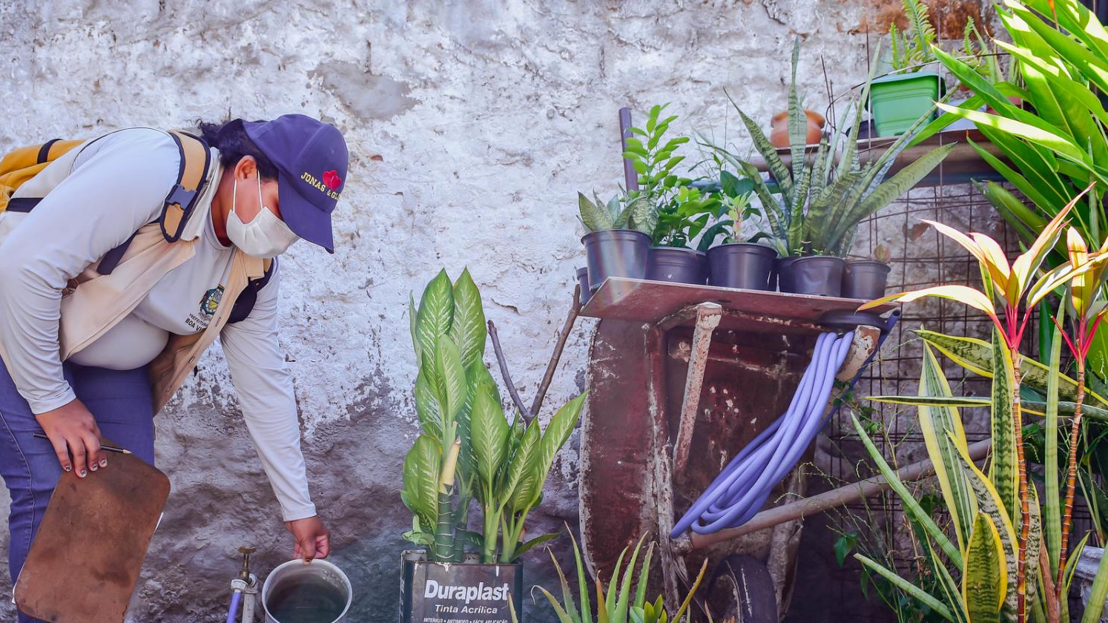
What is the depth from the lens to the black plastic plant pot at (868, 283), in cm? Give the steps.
Opposite edges: (842, 280), (886, 280)
True size parallel to the image plane ≈ 9.4 cm
Size in pixels = 886 - 842 = 44 px
Focal length ≈ 960 px
Depth = focal length * true size / size in pixels = 960 * 9.4 / 44 = 205.1 cm
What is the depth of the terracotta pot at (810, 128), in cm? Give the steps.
Opposite edges: (770, 125), (824, 125)
True size parallel to the image plane ≈ 14.5 cm
Size in pixels = 824 - 770 = 54 px
Depth = focal length * true size / size in pixels = 960 * 14.5 / 54 = 257.8 cm
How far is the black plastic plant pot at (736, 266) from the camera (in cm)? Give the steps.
Opposite edges: (706, 254), (775, 259)
True size parallel to the image plane ≈ 14.3 cm
Size in pixels = sqrt((775 - 706)^2 + (259 - 254)^2) = 69 px
Depth = focal length * true size / size in pixels = 960 * 14.3 / 69 = 199.0 cm
